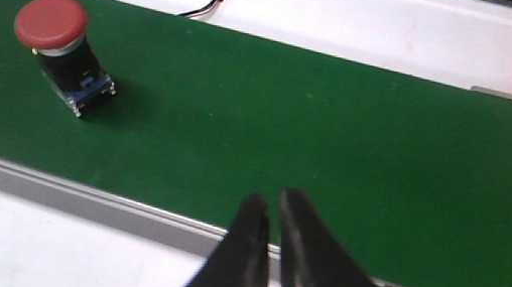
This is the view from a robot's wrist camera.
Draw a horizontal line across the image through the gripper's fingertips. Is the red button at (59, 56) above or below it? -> above
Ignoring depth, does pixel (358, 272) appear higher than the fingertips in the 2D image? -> no
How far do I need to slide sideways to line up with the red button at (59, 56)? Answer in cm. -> left: 11.7
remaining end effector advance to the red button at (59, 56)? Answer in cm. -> 16.6
